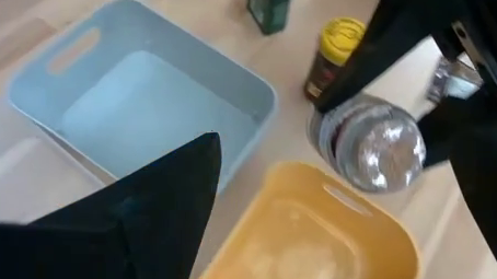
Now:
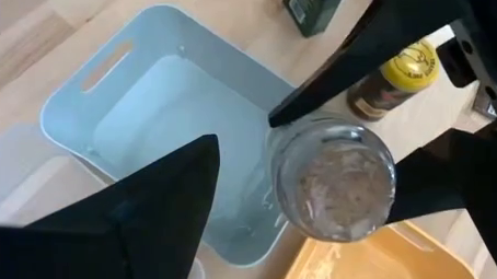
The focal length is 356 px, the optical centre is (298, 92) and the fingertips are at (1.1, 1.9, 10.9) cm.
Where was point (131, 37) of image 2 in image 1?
[99, 27]
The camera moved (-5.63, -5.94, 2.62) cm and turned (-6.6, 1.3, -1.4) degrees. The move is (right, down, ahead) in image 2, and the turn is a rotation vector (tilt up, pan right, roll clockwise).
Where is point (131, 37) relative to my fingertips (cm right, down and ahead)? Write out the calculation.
Same point in image 1: (99, 27)
Lens distortion: small
Without the rotation = (99, 27) rotated by (6.6, -1.3, 1.4) degrees = (84, -23)
Parallax in y = -23 - 37 = -60 px
Pixels from centre = -23 - 92 = -115 px
Depth = (focal length · move down - pixels from centre · move ahead) / parallax = (356 · (-5.94) - (-115) · 2.62) / (-60) = (-2114.64 - (-301.3)) / (-60) = -1813.34 / (-60) = 30.2 cm
Right of the camera = (x - centre x) · depth / focal length = (131 - 298) · 30.2 / 356 = -14.2 cm
Down from the camera = (y - centre y) · depth / focal length = (37 - 92) · 30.2 / 356 = -4.7 cm
From the fingertips = (right, down, depth) - fingertips = (-14.2, -4.7, 30.2) - (1.1, 1.9, 10.9) = (-15.3, -6.6, 19.3) cm
Between the fingers? no
